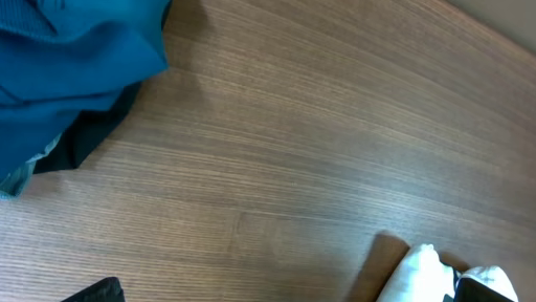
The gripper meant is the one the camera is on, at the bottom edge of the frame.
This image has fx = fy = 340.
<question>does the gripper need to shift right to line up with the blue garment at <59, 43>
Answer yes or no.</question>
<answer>no</answer>
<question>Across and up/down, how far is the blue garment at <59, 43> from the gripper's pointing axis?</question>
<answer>To line the gripper up with the blue garment at <59, 43> in its own frame, it should move 11.0cm left and 5.8cm up.</answer>
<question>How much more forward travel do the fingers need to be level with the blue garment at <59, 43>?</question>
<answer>The gripper's remaining advance to be level with the blue garment at <59, 43> is 10.0cm.</answer>
